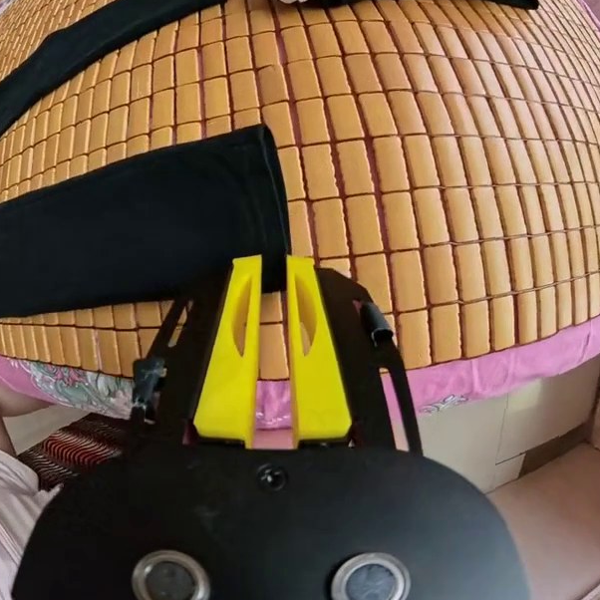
How far is the point at x=384, y=103 from where the picture was taken? I need it in inches. It's roughly 5.7 inches from the lens.
So how far away from us is the point at x=220, y=181 in this picture? I need it in inches. Estimated at 6.0 inches.
For this image, is the camera closer to the point at x=219, y=363 or not, when compared with the point at x=484, y=88? Yes
